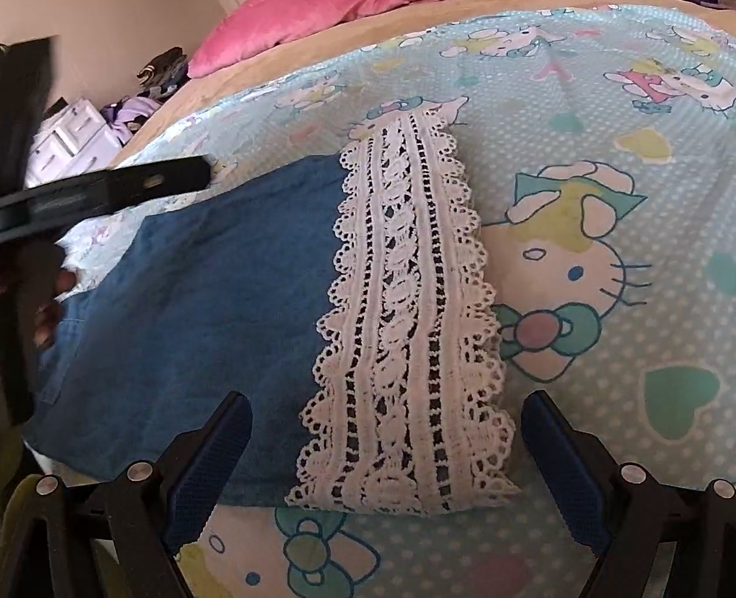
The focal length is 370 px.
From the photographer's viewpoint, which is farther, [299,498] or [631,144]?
[631,144]

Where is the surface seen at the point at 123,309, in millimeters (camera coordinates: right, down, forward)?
(-197, 8, 248)

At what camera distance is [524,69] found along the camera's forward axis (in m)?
0.237

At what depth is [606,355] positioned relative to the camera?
10.3 centimetres

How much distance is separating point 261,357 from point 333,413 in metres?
0.055

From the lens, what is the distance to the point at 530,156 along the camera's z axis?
175mm

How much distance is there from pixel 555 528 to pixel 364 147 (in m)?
0.213

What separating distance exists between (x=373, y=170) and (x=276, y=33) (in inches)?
37.68

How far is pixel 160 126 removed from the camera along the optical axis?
81.8cm

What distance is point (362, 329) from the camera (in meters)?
0.137

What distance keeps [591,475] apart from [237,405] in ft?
0.319

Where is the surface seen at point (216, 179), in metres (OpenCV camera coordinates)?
(-0.155, -0.122, 0.340)

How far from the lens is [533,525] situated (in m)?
0.084

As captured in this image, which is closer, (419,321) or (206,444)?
(206,444)

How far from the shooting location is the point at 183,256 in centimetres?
24.3

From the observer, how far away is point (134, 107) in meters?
1.571

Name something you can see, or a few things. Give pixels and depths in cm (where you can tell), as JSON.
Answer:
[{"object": "lace hem", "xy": [408, 325]}, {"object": "pants", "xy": [205, 308], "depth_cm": 20.0}]
